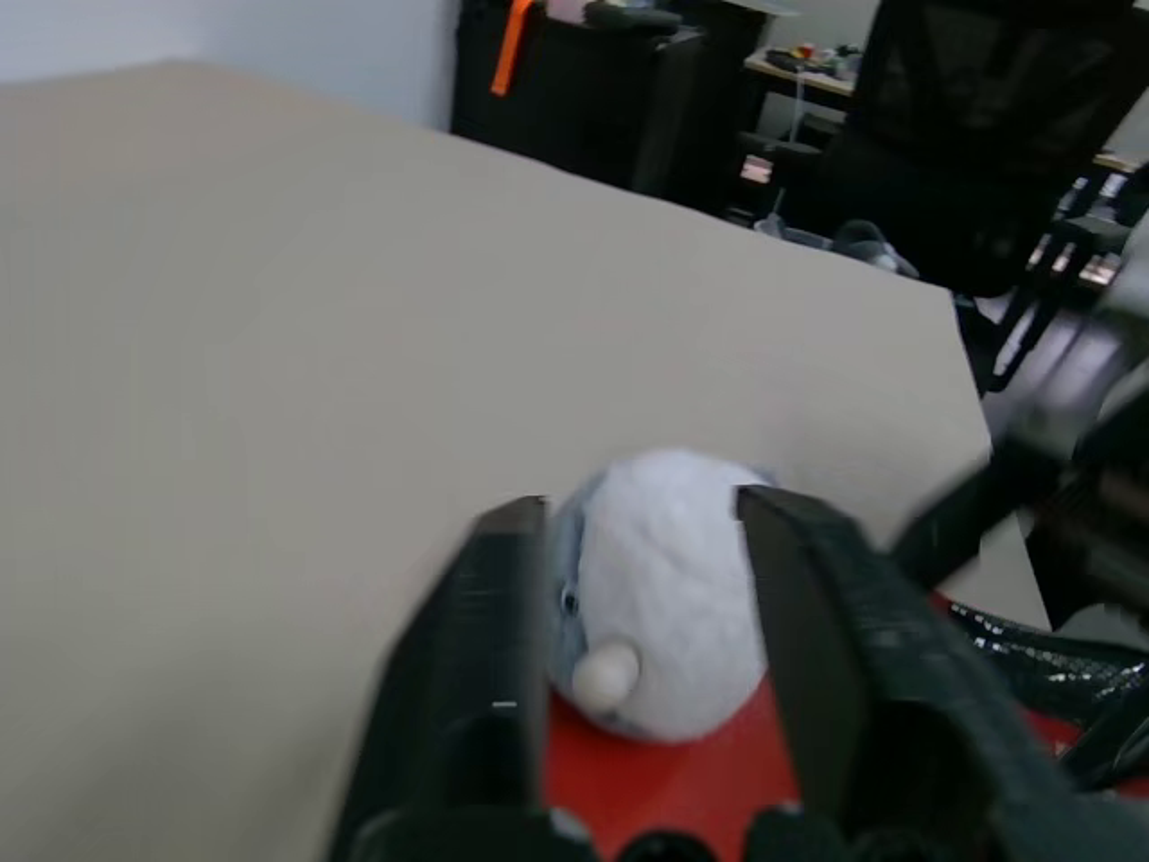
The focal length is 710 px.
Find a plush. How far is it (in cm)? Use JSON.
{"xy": [656, 654], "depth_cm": 17.3}
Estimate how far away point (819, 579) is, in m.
0.075
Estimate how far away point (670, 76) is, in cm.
107.4
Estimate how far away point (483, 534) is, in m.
0.086
